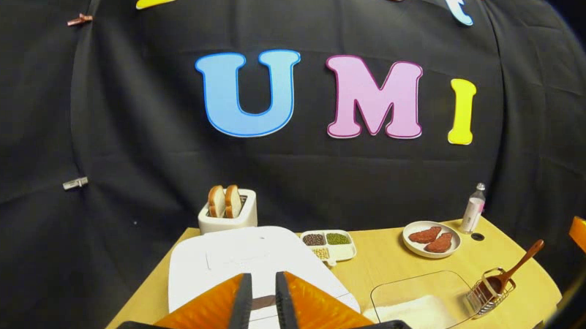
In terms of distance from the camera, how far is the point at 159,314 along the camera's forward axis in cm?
33.4

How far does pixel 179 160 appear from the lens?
2.308 ft

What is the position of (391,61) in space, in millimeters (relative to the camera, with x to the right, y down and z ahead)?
(335, -380, 657)

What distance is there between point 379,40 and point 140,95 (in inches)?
32.28

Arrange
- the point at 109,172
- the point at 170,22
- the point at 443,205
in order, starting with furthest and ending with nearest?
the point at 443,205
the point at 109,172
the point at 170,22

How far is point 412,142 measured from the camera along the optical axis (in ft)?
2.401

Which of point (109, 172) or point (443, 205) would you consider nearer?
point (109, 172)

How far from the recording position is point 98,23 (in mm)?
493

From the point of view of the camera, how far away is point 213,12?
0.588 m

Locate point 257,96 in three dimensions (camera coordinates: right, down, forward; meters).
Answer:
(-0.104, -0.240, 0.687)

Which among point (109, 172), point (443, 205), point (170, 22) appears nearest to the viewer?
point (170, 22)

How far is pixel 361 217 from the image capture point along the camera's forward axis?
782mm

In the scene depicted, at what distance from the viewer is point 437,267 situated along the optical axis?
48.7 centimetres

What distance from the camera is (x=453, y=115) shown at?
0.703 m

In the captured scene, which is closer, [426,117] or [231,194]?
[231,194]

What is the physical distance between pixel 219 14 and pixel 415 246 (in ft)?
3.370

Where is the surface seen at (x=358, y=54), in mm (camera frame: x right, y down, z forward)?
(220, -397, 656)

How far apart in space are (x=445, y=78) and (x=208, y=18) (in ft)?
2.784

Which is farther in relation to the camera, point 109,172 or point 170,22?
point 109,172

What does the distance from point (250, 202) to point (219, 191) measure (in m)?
0.098

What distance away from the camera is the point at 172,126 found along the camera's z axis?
2.233 feet

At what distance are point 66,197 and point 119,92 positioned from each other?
46.3cm

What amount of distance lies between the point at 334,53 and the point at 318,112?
23.1 cm
